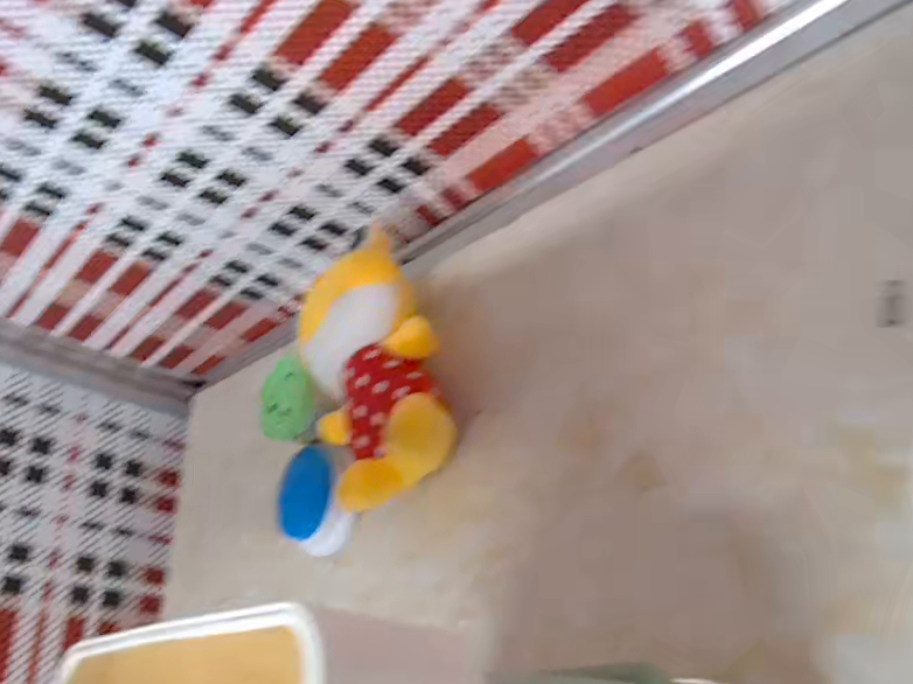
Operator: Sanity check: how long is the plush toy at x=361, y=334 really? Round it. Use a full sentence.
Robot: Based on the photo, the length of the plush toy at x=361, y=334 is estimated at 6 in.
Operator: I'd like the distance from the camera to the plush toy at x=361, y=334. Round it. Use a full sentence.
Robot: Along the camera's viewing axis, the plush toy at x=361, y=334 is 22 in out.
